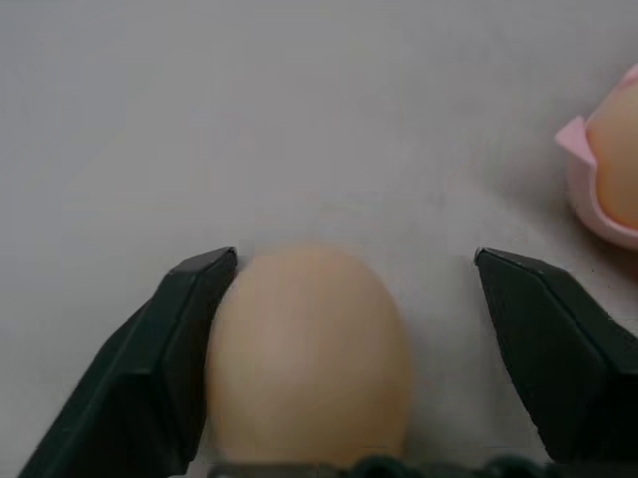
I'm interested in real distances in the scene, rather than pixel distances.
1. How much distance lies between pixel 402,410 and pixel 392,369, point to point?
My estimate is 9 millimetres.
2. How far away from the viewer does pixel 392,369 sit?
The camera is 70 millimetres from pixel 392,369.
3. Please verify whether the lens is less than 150 millimetres from pixel 631,312.
yes
